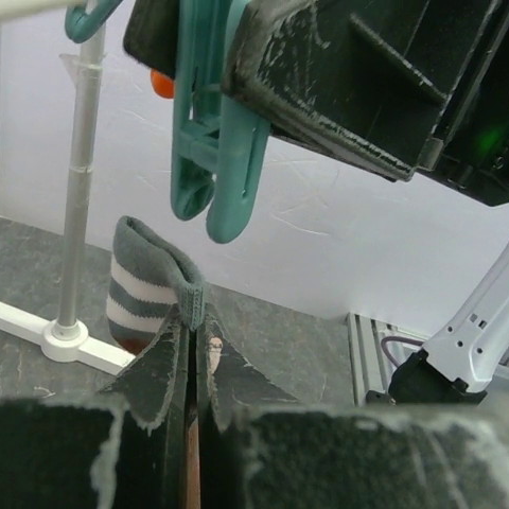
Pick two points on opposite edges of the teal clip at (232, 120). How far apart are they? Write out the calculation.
Physical span ≈ 2.1 cm
Opposite edges: (174, 119), (268, 122)
Span in pixels = √((268 − 174)² + (122 − 119)²) = 94 px
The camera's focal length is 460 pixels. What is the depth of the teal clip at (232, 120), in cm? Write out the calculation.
Depth = focal length × physical span / span in pixels = 460 × 2.1 / 94 = 10.3 cm
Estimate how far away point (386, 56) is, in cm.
11.2
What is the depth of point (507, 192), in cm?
25.5
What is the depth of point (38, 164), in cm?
84.7
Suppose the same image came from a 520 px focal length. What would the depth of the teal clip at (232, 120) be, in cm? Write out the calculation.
Depth = focal length × physical span / span in pixels = 520 × 2.1 / 94 = 11.6 cm
